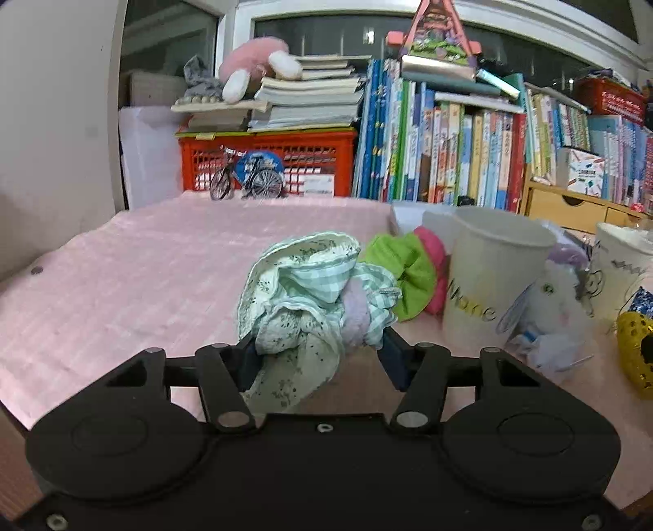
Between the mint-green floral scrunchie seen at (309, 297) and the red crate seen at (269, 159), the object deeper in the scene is the red crate.
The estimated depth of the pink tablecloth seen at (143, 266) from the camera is 29 cm.
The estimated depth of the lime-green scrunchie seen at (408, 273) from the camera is 21 cm.
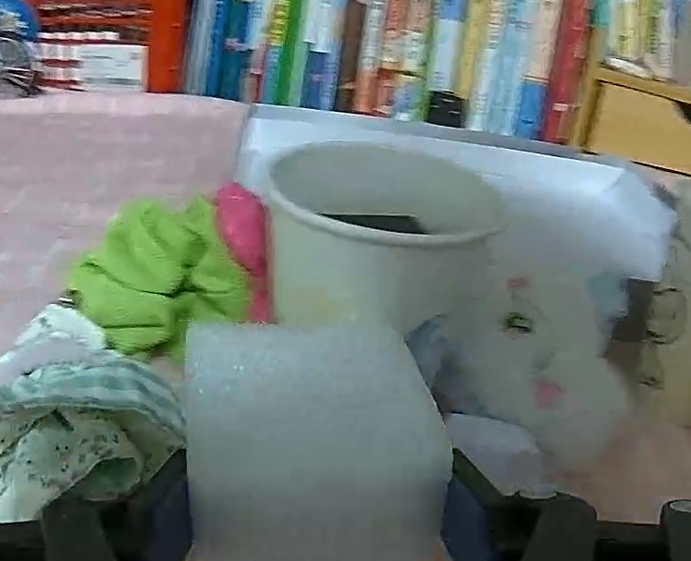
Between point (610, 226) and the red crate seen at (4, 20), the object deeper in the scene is the red crate seen at (4, 20).
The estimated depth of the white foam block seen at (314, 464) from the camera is 12 cm.
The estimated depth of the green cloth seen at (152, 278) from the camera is 23 cm.
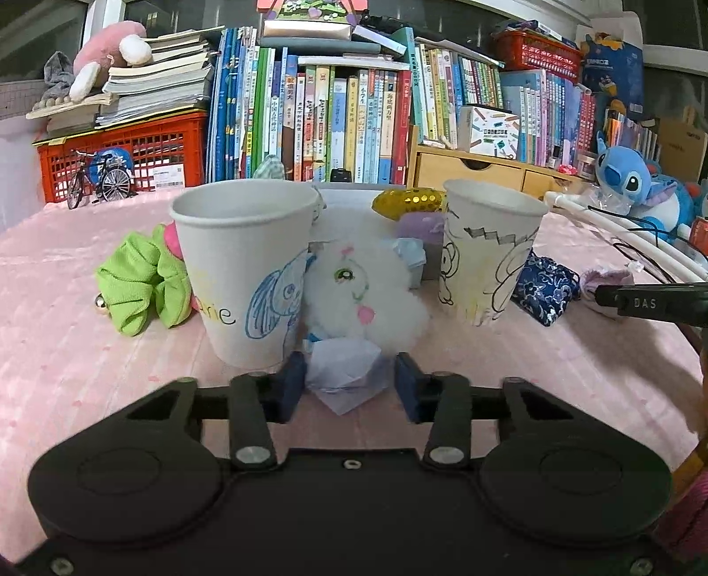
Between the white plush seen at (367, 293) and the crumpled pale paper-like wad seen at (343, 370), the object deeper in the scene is the white plush.
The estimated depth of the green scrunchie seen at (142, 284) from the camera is 17 cm.
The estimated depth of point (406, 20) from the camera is 67 cm.
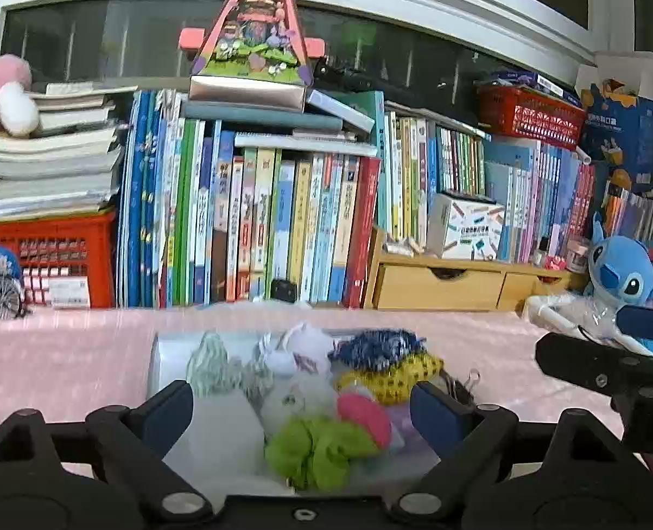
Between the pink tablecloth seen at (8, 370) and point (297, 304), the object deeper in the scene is point (297, 304).
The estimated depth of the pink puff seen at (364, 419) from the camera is 26 cm.
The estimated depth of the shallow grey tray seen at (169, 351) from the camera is 41 cm.
